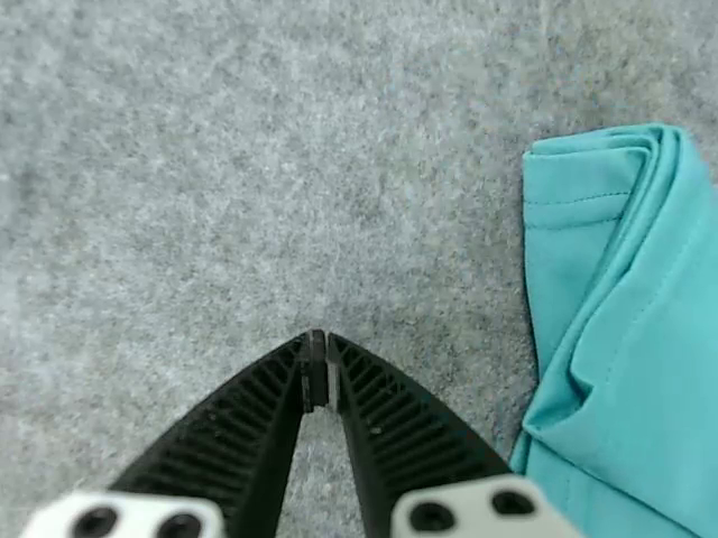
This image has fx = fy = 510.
Q: If I'm looking through this camera, how far away is the spot at pixel column 410, row 269 in mm? Digits only.
A: 141
Q: Measure how far the spot at pixel column 577, row 322 and the spot at pixel column 445, row 38 are from each other. Measure in mm. Digits only.
A: 84
Q: i need the depth for the spot at pixel column 163, row 182
Measure in mm. Digits only.
A: 136
Q: Give the depth of the spot at pixel column 577, row 322 relative to the camera. Measure in mm. Digits only.
A: 134
Q: Camera distance of the spot at pixel column 693, row 194 in mm? Digits only.
A: 131
Q: Could you tell me how far apart the spot at pixel column 84, row 196 and the spot at pixel column 526, row 302 really are in mm? Digits only.
A: 124
Q: How much distance separates the camera from the spot at pixel column 445, row 38 in mm? Digits only.
A: 141
